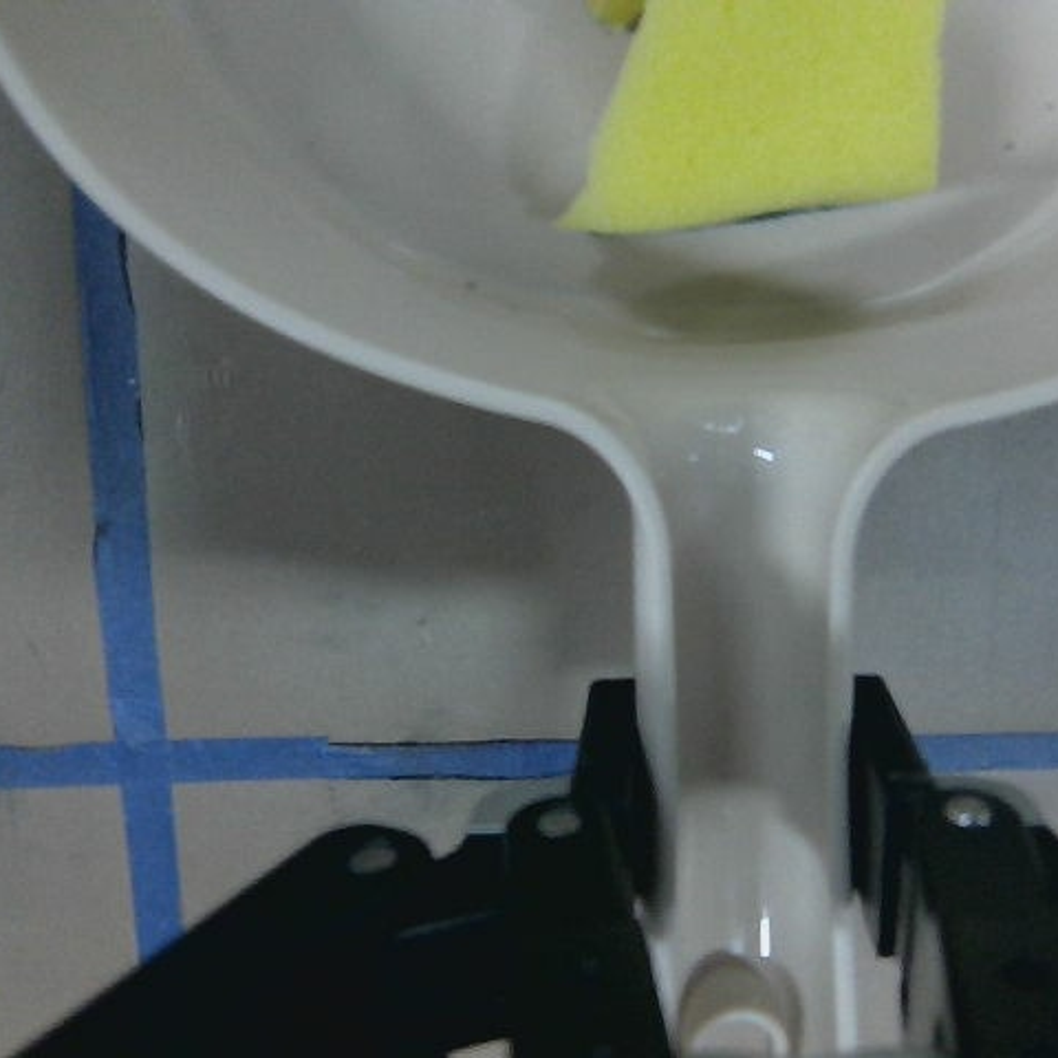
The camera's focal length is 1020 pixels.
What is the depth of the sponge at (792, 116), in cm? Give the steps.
Actual span ≈ 5.5 cm
Edges: (605, 116), (937, 116)
Apparent span = 937 - 605 = 332 px
Depth = focal length * actual span / apparent span = 1020 * 5.5 / 332 = 16.9 cm
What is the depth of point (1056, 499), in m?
0.234
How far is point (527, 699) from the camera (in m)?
0.221
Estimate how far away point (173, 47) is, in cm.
15.6
